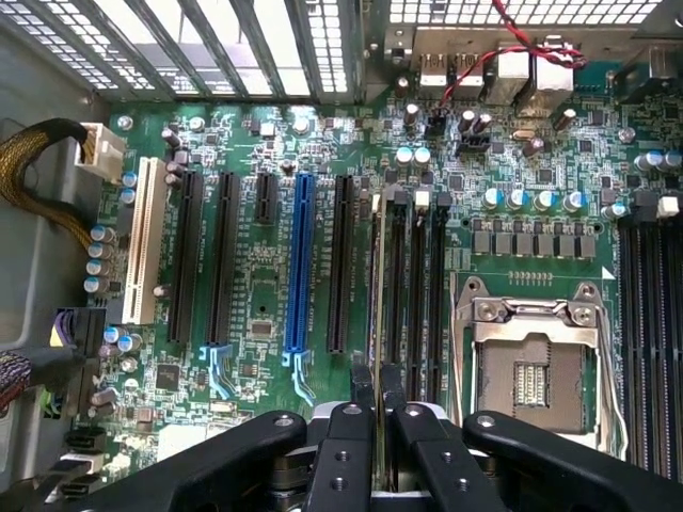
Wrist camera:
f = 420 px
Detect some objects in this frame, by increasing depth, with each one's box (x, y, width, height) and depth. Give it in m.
1. black yellow cable bundle: [0, 118, 96, 131]; 0.162 m
2. red black wire: [440, 0, 147, 107]; 0.193 m
3. green motherboard: [80, 64, 603, 417]; 0.215 m

